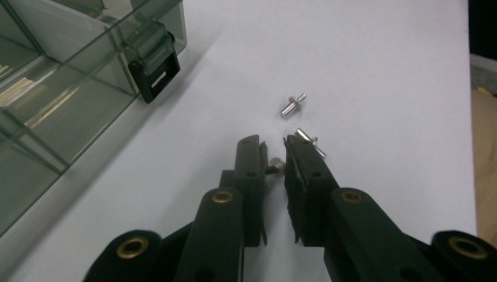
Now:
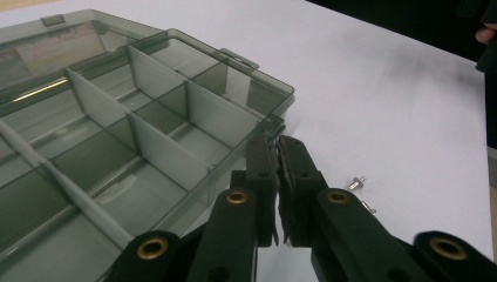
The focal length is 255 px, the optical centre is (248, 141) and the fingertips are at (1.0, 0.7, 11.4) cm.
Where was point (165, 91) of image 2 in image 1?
out of view
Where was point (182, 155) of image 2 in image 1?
out of view
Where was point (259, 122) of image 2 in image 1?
[108, 27]
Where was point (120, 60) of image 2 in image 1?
out of view
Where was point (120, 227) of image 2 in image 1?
out of view
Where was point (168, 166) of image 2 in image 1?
out of view
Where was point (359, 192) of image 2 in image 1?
[298, 117]
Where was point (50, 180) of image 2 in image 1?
out of view
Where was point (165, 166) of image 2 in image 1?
out of view
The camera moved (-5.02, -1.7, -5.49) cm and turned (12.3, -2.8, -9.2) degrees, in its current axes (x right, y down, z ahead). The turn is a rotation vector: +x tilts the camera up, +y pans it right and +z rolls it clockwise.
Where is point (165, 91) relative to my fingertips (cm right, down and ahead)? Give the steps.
Same point in image 1: out of view, so can't triangulate
Depth ≈ 20.3 cm
Right of the camera = (x - centre x) × depth / focal length = (165 - 248) × 20.3 / 255 = -6.6 cm
Down from the camera = (y - centre y) × depth / focal length = (91 - 141) × 20.3 / 255 = -4.0 cm
From the fingertips = (right, down, depth) - fingertips = (-6.6, -4.0, 20.3) - (1.0, 0.7, 11.4) = (-7.6, -4.7, 8.9) cm
Between the fingers? no
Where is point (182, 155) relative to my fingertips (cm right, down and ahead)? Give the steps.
Same point in image 1: out of view, so can't triangulate
Depth ≈ 14.2 cm
Right of the camera = (x - centre x) × depth / focal length = (182 - 248) × 14.2 / 255 = -3.7 cm
Down from the camera = (y - centre y) × depth / focal length = (155 - 141) × 14.2 / 255 = 0.8 cm
From the fingertips = (right, down, depth) - fingertips = (-3.7, 0.8, 14.2) - (1.0, 0.7, 11.4) = (-4.7, 0.1, 2.8) cm
Between the fingers? no
